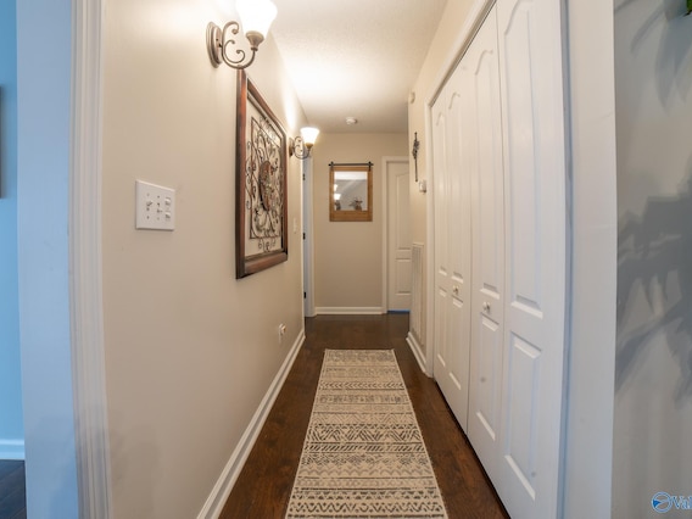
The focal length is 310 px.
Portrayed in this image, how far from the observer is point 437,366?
2.31 metres

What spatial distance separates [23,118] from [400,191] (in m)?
4.25

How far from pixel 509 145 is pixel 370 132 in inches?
137

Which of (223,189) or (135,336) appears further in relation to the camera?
(223,189)

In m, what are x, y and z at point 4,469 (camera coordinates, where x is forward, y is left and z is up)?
(1.41, 1.61, -0.99)

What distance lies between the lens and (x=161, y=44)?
0.89 m

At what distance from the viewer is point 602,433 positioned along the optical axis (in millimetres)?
807

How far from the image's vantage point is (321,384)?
2372 millimetres

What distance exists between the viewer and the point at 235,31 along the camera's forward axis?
1.28 metres

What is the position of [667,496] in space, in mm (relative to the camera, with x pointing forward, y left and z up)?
(804, -799, -591)

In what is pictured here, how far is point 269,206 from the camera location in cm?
205

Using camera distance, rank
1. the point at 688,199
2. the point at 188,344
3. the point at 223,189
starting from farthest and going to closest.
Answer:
1. the point at 223,189
2. the point at 188,344
3. the point at 688,199

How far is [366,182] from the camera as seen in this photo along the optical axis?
453cm

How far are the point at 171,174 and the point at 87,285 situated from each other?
17.6 inches

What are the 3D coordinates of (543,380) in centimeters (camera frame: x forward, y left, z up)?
(102, -63, -39)

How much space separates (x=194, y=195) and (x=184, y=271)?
275 millimetres

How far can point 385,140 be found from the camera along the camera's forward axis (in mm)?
4485

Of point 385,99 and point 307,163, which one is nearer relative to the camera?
point 385,99

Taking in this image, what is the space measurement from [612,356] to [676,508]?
43 centimetres

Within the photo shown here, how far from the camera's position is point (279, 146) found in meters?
2.39

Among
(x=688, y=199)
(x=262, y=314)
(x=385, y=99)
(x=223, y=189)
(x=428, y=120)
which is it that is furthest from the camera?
(x=385, y=99)

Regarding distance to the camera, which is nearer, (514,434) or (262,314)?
(514,434)

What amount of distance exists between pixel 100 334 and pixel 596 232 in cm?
120
